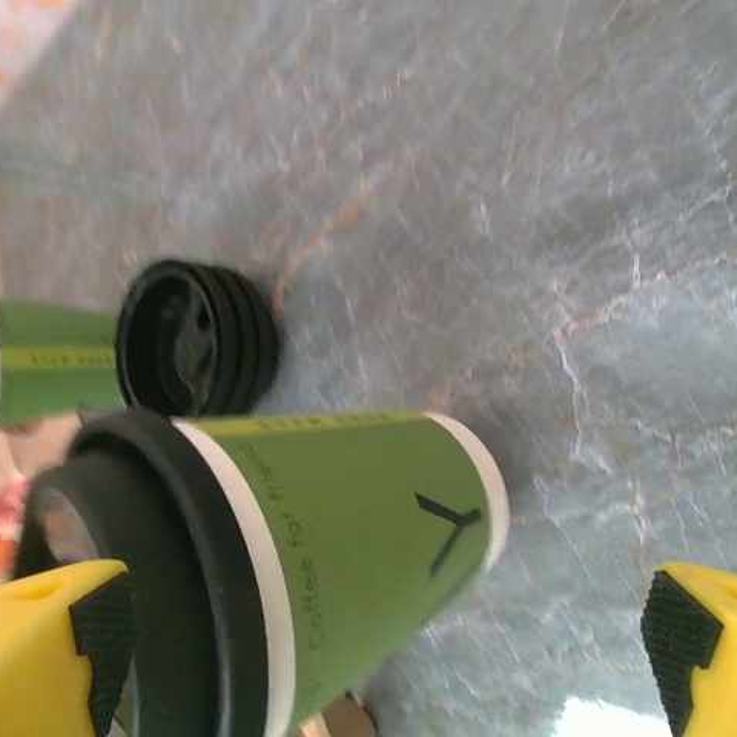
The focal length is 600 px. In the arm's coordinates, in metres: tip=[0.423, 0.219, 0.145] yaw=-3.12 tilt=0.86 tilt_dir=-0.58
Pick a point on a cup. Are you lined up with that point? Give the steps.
Cup: pixel (337, 538)
Going straight down, the gripper lands at: (673, 473)
Error right in the picture ≈ -0.035 m
Error up in the picture ≈ -0.003 m
Picture right, in the arm's axes = (cos(yaw), sin(yaw)) = (cos(-3.12), sin(-3.12)) = (-1.000, -0.022)
Picture up, in the arm's axes = (-sin(yaw), cos(yaw)) = (0.022, -1.000)
Move = error right · picture right + error up · picture up = -0.035 · (-1.000, -0.022) + (-0.003) · (0.022, -1.000) = (0.035, 0.004) m
New position = tip + move = (0.423, 0.219) + (0.035, 0.004) = (0.458, 0.223) m
Length of the move = √(0.035² + 0.004²) = 0.035 m
Lined up (within 0.02 m)? 0.035 ≥ 0.02, so no
